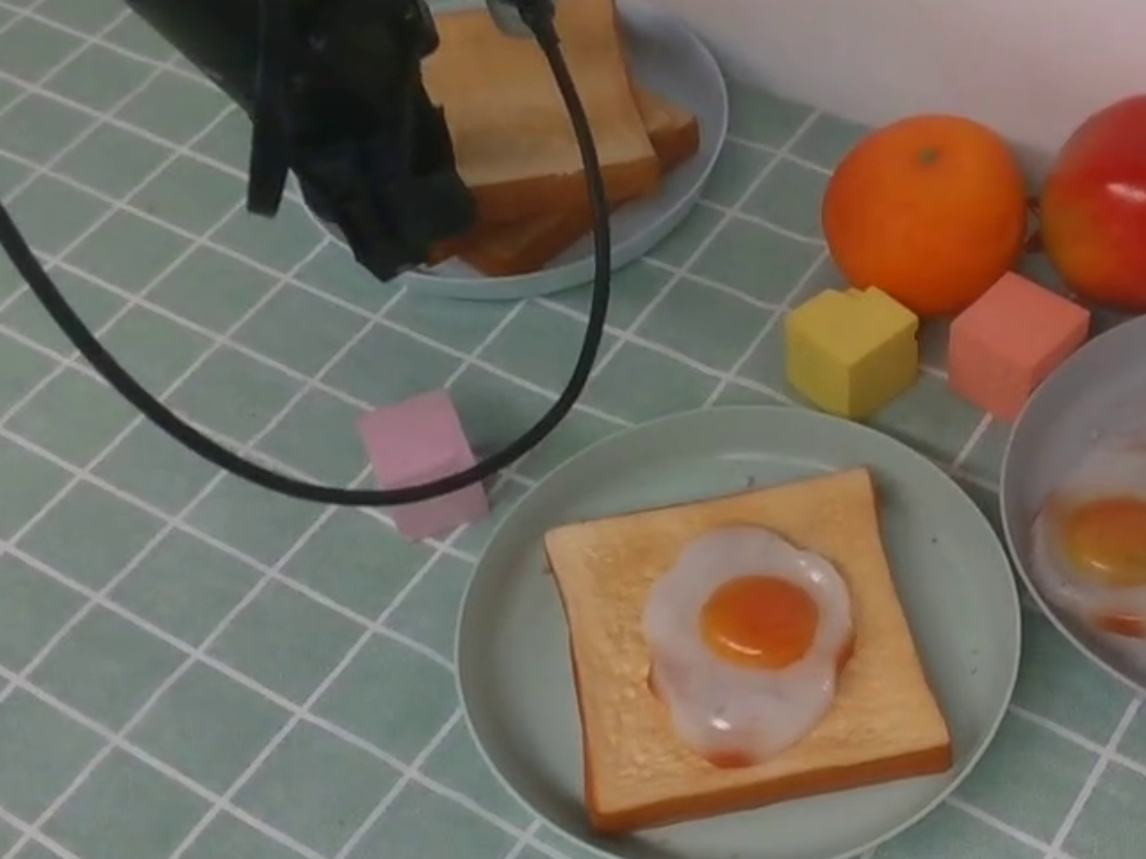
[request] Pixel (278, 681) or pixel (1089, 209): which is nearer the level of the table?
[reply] pixel (278, 681)
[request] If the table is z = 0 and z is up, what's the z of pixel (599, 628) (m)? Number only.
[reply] 0.034
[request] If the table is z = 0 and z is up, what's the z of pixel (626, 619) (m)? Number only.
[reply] 0.037
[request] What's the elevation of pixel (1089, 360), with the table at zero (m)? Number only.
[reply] 0.024
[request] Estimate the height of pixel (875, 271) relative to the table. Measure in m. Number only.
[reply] 0.039
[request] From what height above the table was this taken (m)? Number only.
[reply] 0.462
